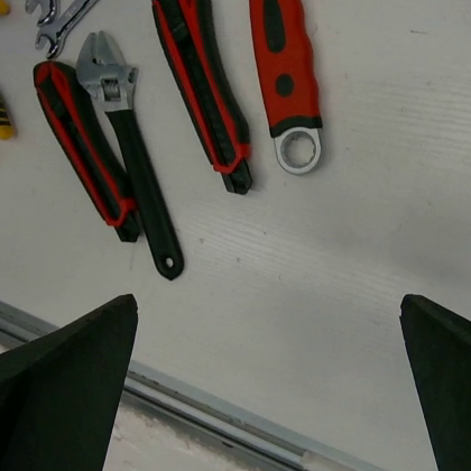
Input: how far do I still have to push forward to be even with the red-handled adjustable wrench located at column 284, row 55
[mm]
Output: The red-handled adjustable wrench located at column 284, row 55 is 178 mm ahead.
Input: am I lined up on the red-handled adjustable wrench located at column 284, row 55 to within 30 mm
(Y/N)
Output: Y
